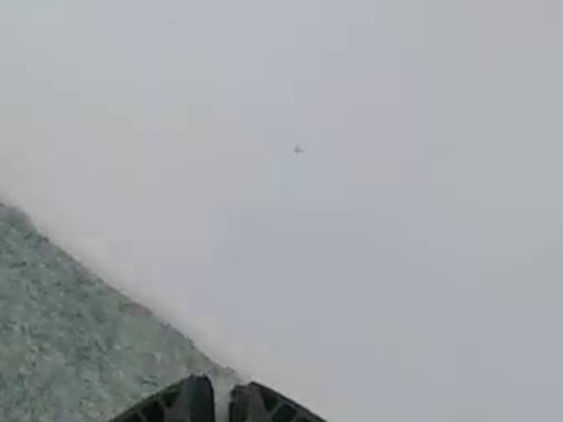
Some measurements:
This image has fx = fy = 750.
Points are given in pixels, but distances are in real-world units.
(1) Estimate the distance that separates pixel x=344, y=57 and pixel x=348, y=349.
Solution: ~7.0 inches
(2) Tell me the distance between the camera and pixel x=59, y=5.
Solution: ~12.6 inches
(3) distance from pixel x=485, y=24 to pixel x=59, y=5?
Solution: ~6.9 inches
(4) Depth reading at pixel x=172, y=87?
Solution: ~13.3 inches
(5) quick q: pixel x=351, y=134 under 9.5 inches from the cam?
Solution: no
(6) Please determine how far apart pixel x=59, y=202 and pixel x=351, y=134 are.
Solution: ~6.0 inches
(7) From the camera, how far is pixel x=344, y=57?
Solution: ~12.7 inches
